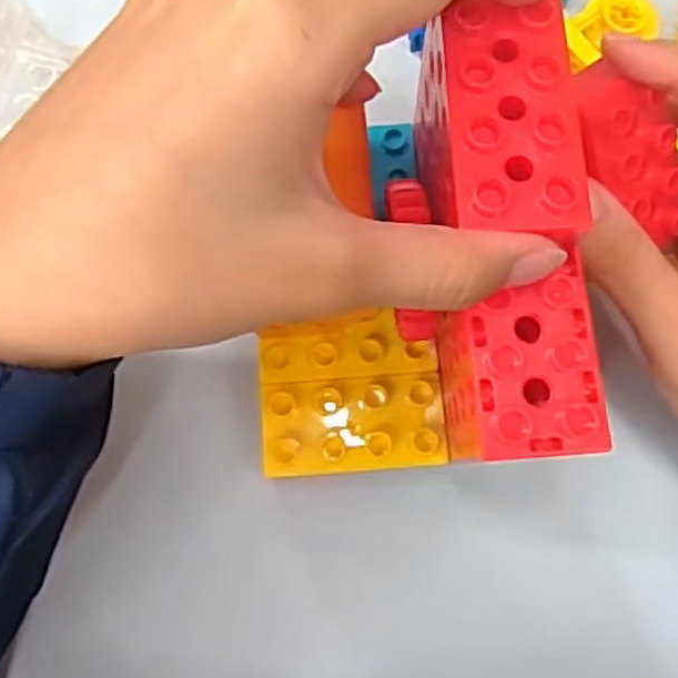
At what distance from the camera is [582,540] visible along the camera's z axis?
31.3 centimetres

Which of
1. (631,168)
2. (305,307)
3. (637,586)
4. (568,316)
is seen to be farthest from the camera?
(637,586)

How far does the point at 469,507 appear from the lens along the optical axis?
0.316m

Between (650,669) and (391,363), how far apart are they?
139 millimetres

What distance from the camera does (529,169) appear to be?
19.3 cm

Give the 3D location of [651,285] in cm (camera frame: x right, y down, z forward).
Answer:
(9.1, -1.6, 24.0)

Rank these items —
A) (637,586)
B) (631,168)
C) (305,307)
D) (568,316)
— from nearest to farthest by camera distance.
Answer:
1. (305,307)
2. (568,316)
3. (631,168)
4. (637,586)

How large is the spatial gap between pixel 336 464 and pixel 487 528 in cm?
6.7

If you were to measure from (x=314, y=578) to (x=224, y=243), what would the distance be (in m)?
0.188

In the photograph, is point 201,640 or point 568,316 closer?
point 568,316

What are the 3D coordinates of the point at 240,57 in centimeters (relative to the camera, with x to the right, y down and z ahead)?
(-1.8, -5.2, 14.6)

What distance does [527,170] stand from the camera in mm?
193

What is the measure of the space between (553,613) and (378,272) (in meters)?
0.187

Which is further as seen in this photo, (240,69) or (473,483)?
(473,483)

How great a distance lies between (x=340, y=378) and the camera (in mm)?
293

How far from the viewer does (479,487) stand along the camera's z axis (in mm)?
317

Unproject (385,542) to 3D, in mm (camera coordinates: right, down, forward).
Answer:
(17, 72, 317)

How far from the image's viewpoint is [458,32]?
0.649 ft

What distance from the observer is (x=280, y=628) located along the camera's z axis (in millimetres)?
316

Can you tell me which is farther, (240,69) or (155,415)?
(155,415)

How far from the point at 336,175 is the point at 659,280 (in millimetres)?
99

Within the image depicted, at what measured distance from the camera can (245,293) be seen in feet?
0.551

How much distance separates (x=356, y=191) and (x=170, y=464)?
13.5cm
